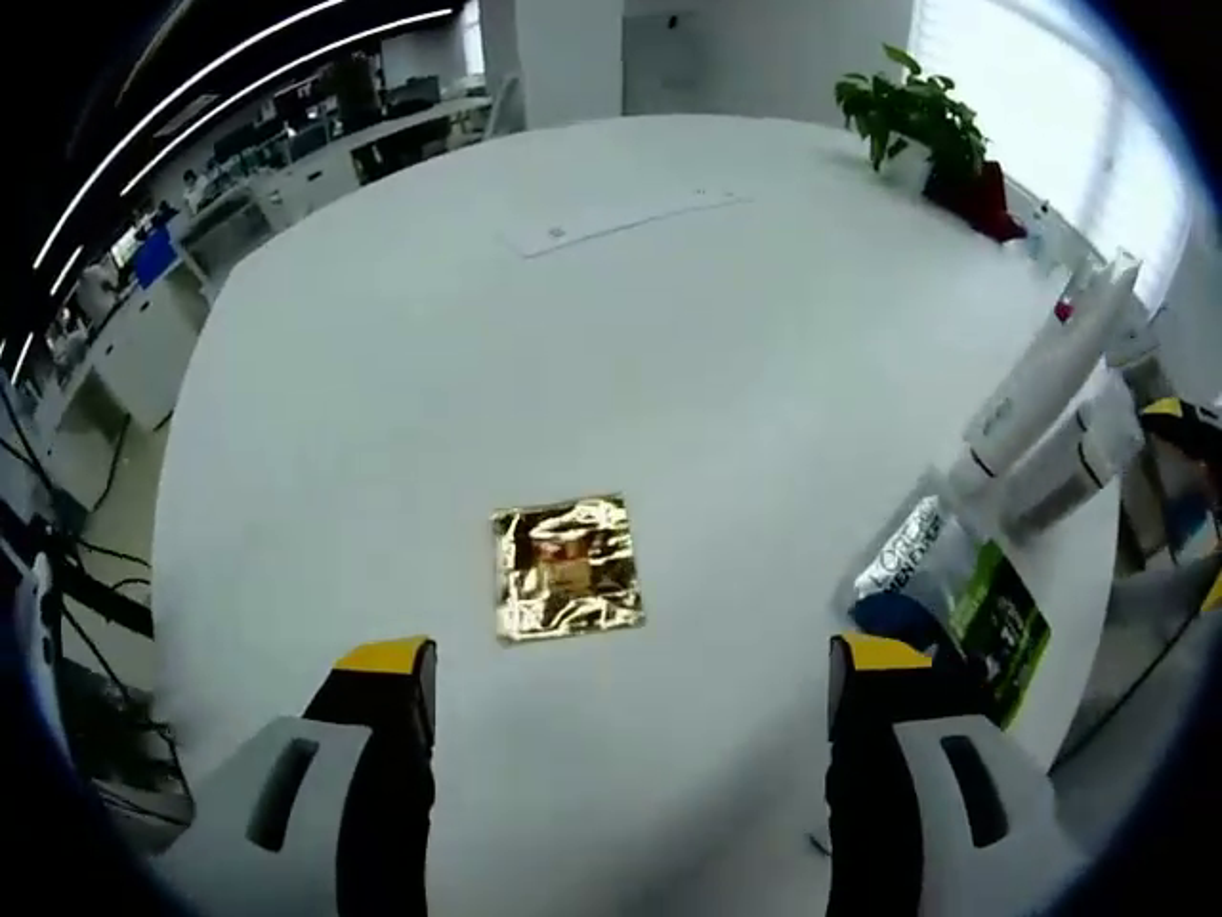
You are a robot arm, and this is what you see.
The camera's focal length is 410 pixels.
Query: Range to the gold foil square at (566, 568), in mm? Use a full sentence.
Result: The depth of the gold foil square at (566, 568) is 175mm.
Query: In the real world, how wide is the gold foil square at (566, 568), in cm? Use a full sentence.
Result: The real-world width of the gold foil square at (566, 568) is close to 6.2cm.
